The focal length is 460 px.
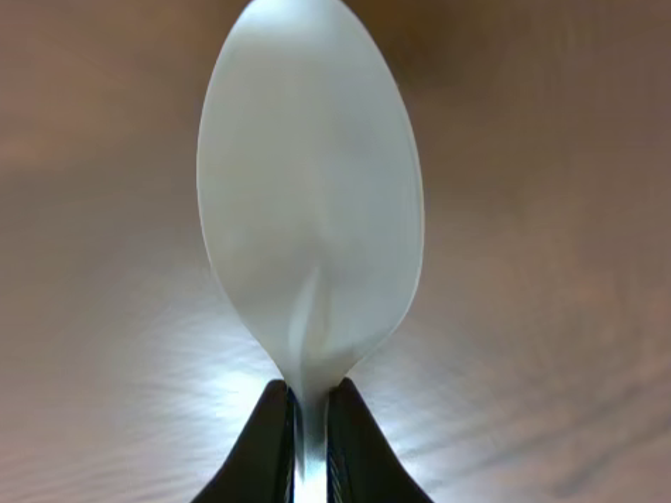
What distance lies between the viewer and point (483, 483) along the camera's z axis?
7.27 inches

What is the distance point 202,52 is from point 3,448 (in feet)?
0.59

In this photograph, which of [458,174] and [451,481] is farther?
[451,481]

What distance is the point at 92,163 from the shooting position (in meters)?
0.16

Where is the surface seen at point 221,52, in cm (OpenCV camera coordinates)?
(-3.5, -6.1, 13.9)

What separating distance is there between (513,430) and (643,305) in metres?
0.07

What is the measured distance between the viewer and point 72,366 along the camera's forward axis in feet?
0.57

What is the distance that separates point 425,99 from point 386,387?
0.345 feet

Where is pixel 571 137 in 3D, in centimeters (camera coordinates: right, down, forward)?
(7.9, -3.8, 15.8)

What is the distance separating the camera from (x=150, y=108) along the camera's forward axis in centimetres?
15.4

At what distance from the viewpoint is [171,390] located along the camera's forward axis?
176 millimetres

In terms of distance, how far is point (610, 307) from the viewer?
0.560 ft

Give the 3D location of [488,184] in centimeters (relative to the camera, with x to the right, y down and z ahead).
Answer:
(5.2, -2.3, 16.1)

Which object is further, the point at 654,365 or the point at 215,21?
the point at 654,365

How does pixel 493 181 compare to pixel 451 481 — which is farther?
pixel 451 481

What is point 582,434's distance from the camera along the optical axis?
0.593ft

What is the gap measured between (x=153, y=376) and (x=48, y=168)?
87 mm

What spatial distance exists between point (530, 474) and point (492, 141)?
12.9 cm

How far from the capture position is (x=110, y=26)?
0.15m

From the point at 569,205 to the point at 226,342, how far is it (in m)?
0.13

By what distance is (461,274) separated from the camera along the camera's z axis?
0.17 meters
